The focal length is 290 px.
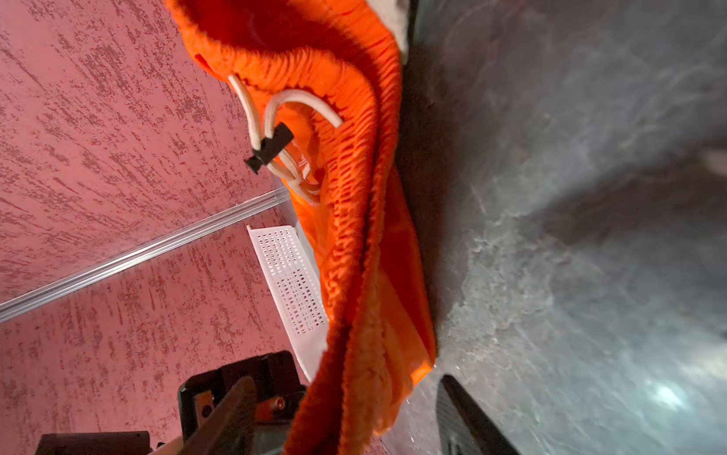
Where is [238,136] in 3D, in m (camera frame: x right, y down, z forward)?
(-0.293, -0.197, 0.668)

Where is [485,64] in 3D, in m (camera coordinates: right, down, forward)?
(0.037, -0.047, 0.093)

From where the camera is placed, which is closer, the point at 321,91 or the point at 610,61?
the point at 610,61

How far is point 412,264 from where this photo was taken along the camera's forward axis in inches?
6.58

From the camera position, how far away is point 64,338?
0.750 m

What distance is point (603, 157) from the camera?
0.075 m

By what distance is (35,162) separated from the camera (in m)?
0.452

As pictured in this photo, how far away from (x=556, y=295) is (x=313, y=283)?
589mm

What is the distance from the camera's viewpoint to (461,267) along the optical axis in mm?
147

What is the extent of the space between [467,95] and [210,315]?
92.4 cm

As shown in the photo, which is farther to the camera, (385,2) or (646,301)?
(385,2)

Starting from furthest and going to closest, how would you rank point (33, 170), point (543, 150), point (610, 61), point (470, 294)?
1. point (33, 170)
2. point (470, 294)
3. point (543, 150)
4. point (610, 61)

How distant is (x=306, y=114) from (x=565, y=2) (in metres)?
0.095

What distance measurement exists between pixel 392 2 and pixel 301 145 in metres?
0.070

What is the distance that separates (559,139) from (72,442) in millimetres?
278

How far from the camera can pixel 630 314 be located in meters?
0.085

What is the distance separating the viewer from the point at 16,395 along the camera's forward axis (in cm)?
69.3

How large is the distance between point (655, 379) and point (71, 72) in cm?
61.5

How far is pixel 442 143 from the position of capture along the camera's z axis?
0.410 feet

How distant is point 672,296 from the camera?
7.4cm

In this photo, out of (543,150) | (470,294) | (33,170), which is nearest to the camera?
(543,150)

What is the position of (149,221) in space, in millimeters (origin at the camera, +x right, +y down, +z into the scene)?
(-577, -14, 753)

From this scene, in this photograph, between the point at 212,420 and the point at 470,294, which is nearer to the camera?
the point at 212,420
